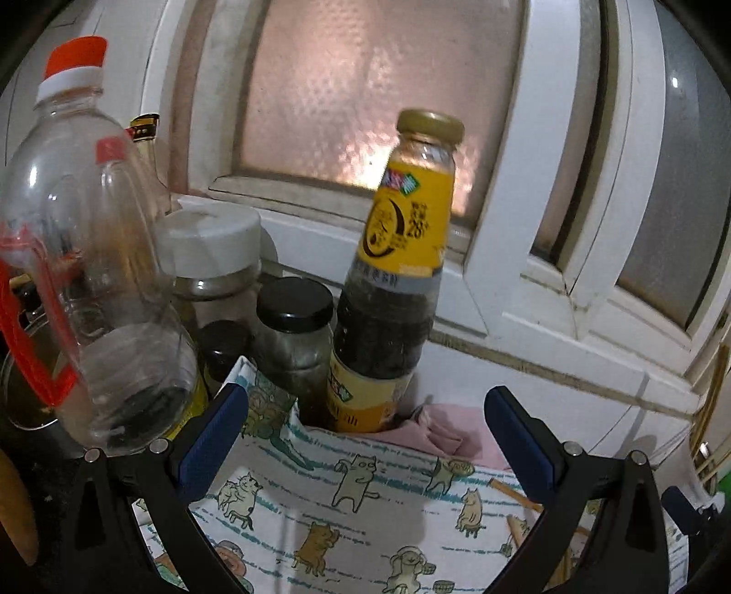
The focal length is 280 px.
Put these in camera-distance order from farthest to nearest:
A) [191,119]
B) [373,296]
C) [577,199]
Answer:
[191,119] → [577,199] → [373,296]

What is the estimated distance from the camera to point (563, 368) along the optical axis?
20.0 cm

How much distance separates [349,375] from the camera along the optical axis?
17.1 centimetres

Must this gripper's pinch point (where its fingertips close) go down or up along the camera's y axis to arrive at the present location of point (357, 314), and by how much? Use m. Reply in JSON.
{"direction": "up", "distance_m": 0.030}

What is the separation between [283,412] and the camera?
0.182m

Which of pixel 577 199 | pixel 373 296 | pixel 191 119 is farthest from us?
pixel 191 119

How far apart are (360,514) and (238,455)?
0.331ft

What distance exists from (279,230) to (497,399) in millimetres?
198

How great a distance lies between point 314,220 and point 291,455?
0.604 ft

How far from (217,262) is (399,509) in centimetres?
21.8

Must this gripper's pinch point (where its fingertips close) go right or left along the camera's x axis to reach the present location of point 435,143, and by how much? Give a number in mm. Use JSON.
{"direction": "right", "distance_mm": 33}

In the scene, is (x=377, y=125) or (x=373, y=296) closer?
(x=373, y=296)

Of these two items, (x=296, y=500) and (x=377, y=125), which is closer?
(x=296, y=500)

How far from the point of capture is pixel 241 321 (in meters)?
0.179

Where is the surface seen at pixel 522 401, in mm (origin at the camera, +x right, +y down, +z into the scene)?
(141, 85, 210)

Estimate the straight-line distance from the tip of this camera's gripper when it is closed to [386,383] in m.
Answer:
0.042

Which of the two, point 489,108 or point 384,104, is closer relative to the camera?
point 489,108

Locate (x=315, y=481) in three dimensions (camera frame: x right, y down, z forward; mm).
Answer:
(-37, 131, 178)

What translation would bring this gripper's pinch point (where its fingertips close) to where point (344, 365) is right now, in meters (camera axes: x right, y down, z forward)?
(-0.012, 0.002, 0.039)

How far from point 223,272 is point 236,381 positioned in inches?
2.69

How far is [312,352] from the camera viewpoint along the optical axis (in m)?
0.183

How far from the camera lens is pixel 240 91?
0.658 ft

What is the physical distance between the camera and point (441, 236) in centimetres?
13.0

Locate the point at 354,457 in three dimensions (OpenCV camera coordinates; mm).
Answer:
(-7, 110, 183)

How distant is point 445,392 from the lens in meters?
0.230

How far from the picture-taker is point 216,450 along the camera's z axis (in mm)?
74

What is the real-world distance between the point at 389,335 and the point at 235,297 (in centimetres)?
10.6
